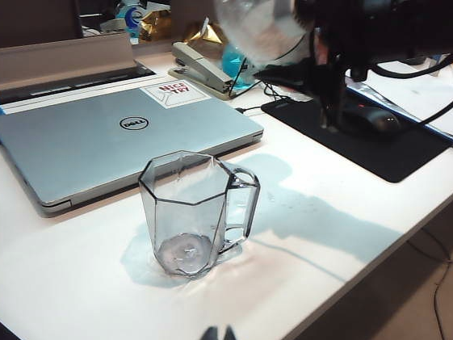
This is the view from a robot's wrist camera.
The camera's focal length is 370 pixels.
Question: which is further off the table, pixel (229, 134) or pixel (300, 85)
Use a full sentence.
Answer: Of pixel (229, 134) and pixel (300, 85), pixel (300, 85) is higher.

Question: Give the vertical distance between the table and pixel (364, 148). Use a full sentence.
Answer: Relative to the table, the height of pixel (364, 148) is 0.0 cm.

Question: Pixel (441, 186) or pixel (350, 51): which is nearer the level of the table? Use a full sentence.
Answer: The one that's lower is pixel (441, 186).

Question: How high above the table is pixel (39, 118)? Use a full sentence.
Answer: Measured up from the table, pixel (39, 118) is at 2.2 cm.

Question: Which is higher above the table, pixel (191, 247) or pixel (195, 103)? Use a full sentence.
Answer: Of pixel (191, 247) and pixel (195, 103), pixel (191, 247) is higher.

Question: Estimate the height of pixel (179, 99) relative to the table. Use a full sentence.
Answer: Measured up from the table, pixel (179, 99) is at 2.2 cm.

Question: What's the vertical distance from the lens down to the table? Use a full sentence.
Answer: The lens's height over the table is 29.4 cm.

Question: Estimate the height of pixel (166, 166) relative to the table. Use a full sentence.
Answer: Measured up from the table, pixel (166, 166) is at 9.3 cm.

